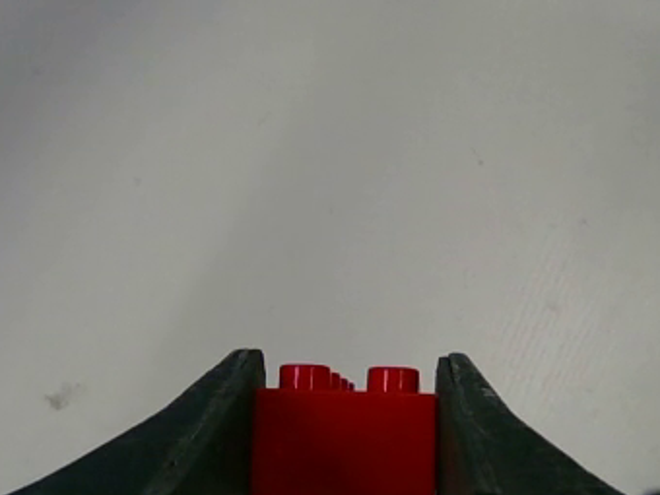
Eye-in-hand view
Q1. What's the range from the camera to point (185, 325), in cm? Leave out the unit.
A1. 42.9

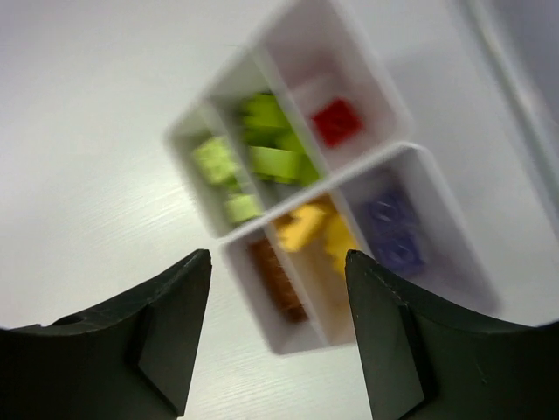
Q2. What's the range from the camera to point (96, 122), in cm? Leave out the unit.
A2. 35.2

